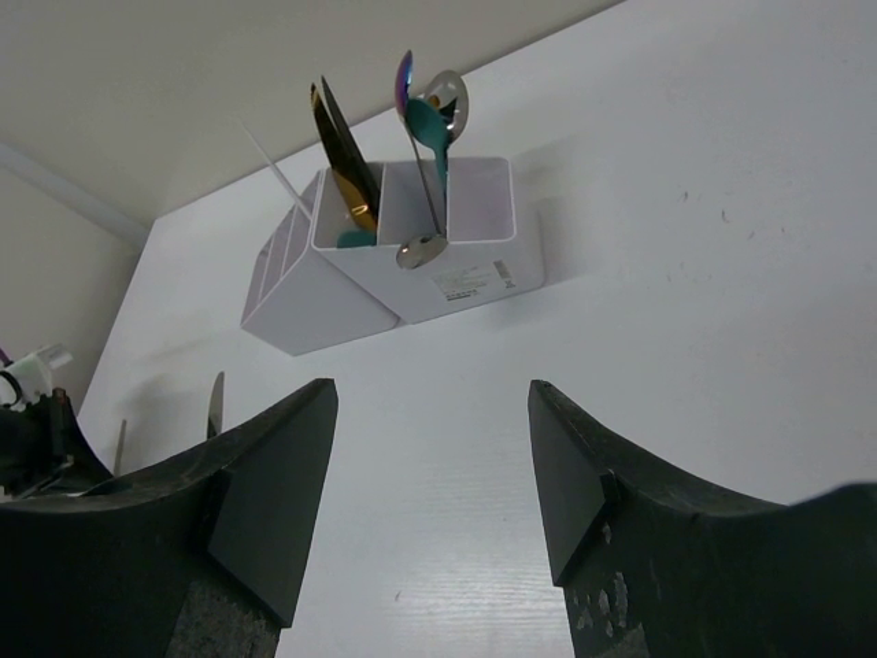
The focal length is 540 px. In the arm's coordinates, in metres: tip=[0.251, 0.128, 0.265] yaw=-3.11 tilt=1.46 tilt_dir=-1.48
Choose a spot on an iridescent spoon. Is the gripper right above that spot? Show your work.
Iridescent spoon: at (406, 85)
Going straight down, the gripper lands at: (648, 544)
Offset right in the picture ≈ -0.088 m
Offset up in the picture ≈ 0.327 m
Picture right, in the arm's axes = (cos(yaw), sin(yaw)) = (cos(-3.11), sin(-3.11)) = (-1.000, -0.032)
Picture up, in the arm's axes = (-sin(yaw), cos(yaw)) = (0.032, -1.000)
Move = offset right × picture right + offset up × picture up = -0.088 × (-1.000, -0.032) + 0.327 × (0.032, -1.000) = (0.098, -0.324) m
Target = tip + move = (0.251, 0.128) + (0.098, -0.324) = (0.349, -0.196) m
Distance to move = √(0.098² + (-0.324)²) = 0.338 m
Lined up (within 0.02 m)? 0.338 ≥ 0.02, so no
